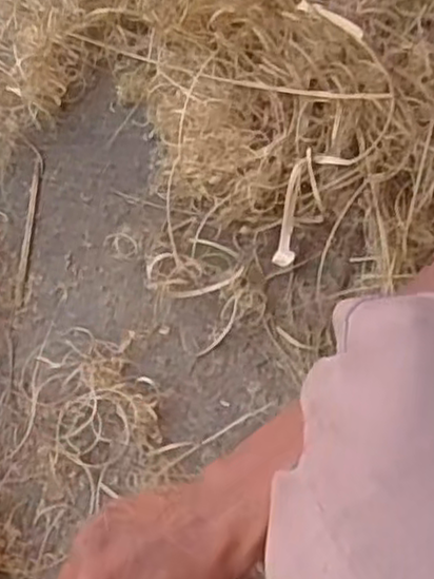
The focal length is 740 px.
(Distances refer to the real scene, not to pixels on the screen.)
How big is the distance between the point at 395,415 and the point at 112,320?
544 mm

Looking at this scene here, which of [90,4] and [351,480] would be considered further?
[90,4]

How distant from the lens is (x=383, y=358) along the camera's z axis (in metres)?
0.192

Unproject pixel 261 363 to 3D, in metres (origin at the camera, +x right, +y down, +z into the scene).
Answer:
(0.039, 0.067, 0.711)

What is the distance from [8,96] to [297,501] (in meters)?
0.724

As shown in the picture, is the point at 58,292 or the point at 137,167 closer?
the point at 58,292

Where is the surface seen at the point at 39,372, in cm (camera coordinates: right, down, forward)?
(-15.5, 7.2, 63.6)

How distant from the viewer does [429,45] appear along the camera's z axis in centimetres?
81.1

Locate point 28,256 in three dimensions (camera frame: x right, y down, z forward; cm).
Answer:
(-19.1, -3.3, 73.2)

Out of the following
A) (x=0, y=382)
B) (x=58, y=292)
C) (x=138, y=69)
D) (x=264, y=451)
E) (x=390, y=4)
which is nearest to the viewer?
(x=264, y=451)

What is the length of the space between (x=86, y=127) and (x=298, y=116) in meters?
0.249

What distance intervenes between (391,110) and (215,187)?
188 mm

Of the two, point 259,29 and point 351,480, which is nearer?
point 351,480

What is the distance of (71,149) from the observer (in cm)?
83.0

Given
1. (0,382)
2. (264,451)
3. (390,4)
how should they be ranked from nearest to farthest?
1. (264,451)
2. (0,382)
3. (390,4)

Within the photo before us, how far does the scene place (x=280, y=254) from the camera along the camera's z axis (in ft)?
2.547

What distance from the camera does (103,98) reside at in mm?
888

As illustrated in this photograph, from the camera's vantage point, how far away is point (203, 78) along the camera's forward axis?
824mm

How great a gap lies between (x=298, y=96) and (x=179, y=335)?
286 millimetres

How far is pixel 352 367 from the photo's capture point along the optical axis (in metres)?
0.203

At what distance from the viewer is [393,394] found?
18.2 centimetres

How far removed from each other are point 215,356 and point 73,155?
0.294 metres

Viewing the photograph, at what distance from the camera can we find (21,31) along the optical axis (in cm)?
83.4
